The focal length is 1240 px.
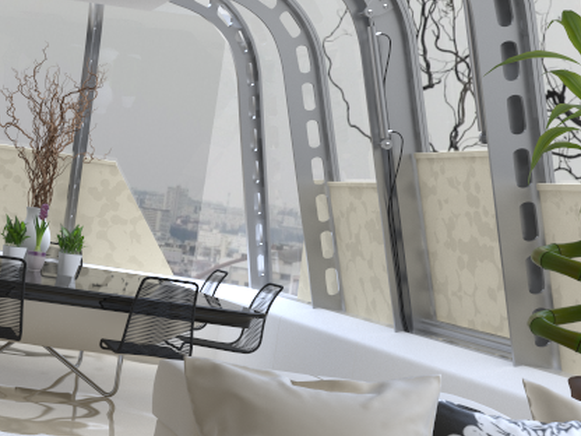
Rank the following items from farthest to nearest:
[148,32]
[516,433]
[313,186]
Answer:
[148,32] → [313,186] → [516,433]

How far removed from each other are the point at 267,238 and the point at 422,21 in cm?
399

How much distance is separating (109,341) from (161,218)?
14.3ft

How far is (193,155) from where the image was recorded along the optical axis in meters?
11.5

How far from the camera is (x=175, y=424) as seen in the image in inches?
127

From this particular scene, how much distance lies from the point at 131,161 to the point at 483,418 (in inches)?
347

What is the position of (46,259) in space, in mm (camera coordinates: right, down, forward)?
(-2070, 353, 10399)

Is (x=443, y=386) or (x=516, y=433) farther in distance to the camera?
(x=443, y=386)

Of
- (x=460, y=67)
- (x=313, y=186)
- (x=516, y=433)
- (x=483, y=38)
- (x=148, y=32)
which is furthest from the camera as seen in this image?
(x=148, y=32)

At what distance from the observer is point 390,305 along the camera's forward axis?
9.16 meters

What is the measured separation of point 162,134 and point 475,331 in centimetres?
455

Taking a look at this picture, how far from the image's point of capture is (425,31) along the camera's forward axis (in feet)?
26.7

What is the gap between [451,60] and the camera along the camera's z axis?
787 centimetres

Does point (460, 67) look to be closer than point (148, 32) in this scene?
Yes

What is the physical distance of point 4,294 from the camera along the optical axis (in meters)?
7.12

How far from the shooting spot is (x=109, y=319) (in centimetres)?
768

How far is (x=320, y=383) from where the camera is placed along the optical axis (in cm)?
293

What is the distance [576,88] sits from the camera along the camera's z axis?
148 cm

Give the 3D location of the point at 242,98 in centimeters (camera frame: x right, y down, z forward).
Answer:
(-44, -108, 1119)

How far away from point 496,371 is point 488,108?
144 cm

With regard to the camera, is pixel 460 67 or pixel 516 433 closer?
pixel 516 433

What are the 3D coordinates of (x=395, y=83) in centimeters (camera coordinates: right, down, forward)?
(69, -89, 835)

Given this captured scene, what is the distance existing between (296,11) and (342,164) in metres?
1.25
